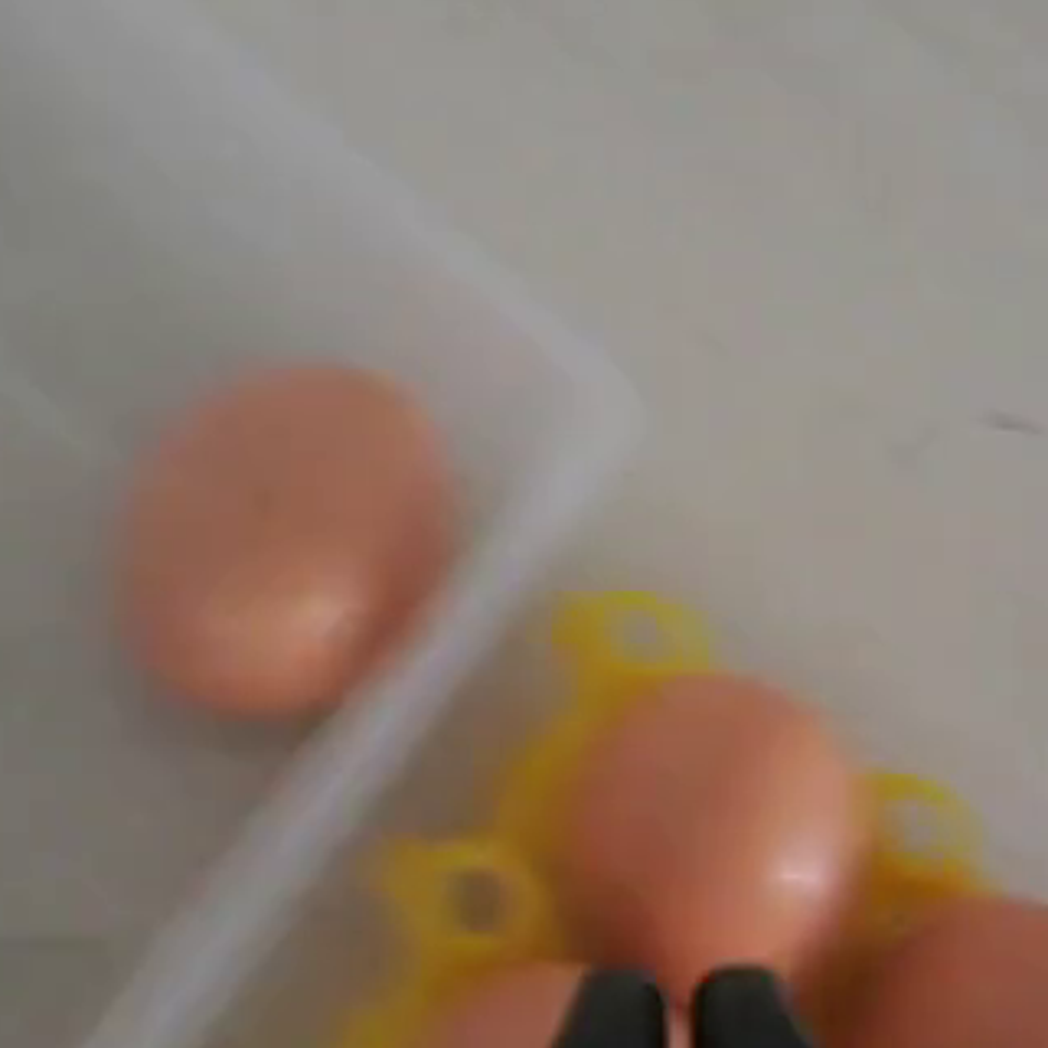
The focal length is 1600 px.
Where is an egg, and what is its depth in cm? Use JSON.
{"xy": [292, 517], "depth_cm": 22.8}
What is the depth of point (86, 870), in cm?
24.6
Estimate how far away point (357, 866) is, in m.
0.260
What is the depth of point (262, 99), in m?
0.289
